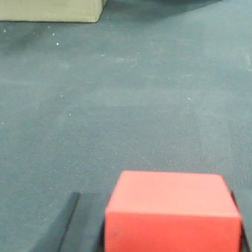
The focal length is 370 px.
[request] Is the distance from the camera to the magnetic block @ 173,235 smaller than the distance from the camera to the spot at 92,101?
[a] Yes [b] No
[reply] [a] Yes
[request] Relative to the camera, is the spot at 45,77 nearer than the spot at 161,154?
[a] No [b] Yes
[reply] [a] No
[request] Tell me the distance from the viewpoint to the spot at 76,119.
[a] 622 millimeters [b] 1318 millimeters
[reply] [a] 622 millimeters
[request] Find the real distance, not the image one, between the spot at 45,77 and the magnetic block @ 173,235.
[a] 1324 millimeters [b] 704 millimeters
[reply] [b] 704 millimeters
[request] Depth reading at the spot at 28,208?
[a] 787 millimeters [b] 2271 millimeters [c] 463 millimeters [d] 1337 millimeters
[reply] [c] 463 millimeters
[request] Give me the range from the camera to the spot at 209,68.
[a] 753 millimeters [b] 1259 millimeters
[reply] [a] 753 millimeters
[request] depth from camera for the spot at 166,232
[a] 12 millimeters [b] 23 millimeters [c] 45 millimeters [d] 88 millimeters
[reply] [d] 88 millimeters
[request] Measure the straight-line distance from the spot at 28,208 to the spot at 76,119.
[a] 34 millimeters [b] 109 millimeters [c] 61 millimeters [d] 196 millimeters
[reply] [d] 196 millimeters
